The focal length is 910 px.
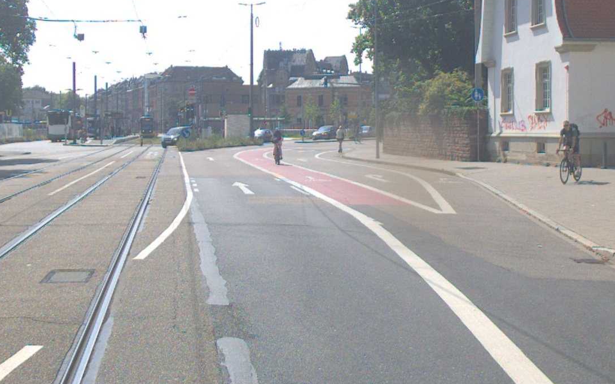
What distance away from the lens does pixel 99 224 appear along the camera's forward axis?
14.1m

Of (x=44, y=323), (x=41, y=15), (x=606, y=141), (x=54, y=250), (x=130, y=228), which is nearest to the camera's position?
(x=44, y=323)

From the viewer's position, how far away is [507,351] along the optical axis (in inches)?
265

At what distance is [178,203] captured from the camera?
58.2 ft

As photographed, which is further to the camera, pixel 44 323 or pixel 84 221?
pixel 84 221

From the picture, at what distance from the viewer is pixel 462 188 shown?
2418 centimetres

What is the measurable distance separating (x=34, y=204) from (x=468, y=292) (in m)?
10.9

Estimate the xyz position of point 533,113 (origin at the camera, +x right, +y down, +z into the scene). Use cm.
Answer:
(907, -301, 3646)

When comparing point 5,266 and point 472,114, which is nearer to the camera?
point 5,266

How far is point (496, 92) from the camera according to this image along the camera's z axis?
1604 inches

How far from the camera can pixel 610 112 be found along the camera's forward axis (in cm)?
3340

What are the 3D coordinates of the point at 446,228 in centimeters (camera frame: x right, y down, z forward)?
(226, 56, 1496)

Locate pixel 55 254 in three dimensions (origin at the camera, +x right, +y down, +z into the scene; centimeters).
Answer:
(-300, 70, 1085)

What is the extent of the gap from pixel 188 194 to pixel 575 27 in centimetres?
1842

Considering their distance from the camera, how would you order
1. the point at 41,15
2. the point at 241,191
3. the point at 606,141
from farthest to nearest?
1. the point at 41,15
2. the point at 606,141
3. the point at 241,191

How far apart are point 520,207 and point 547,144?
1596 cm

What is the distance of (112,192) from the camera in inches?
820

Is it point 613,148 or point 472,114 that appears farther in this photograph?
point 472,114

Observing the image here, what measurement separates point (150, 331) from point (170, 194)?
13654 mm

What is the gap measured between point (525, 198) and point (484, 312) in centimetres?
1387

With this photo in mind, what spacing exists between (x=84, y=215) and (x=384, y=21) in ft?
134

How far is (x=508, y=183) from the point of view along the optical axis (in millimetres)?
25877

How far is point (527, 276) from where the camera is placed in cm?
1033
